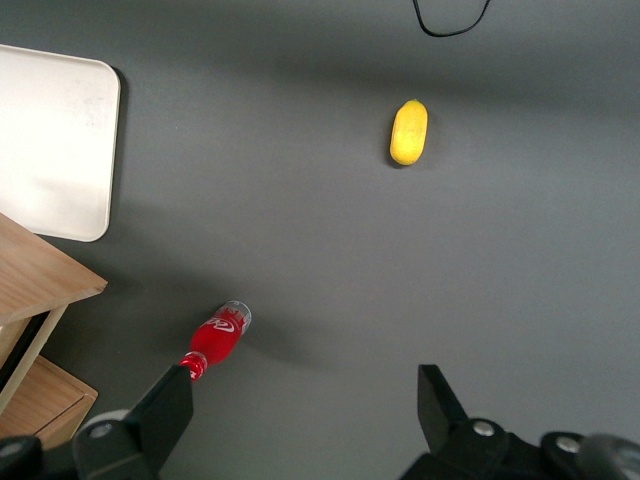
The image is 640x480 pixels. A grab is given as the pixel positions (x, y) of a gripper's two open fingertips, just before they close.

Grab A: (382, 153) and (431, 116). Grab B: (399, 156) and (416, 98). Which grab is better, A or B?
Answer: A

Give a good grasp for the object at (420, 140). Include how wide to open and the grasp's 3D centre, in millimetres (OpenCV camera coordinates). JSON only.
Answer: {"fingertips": [[384, 130], [428, 137]], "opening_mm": 63, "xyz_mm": [116, -151, 544]}

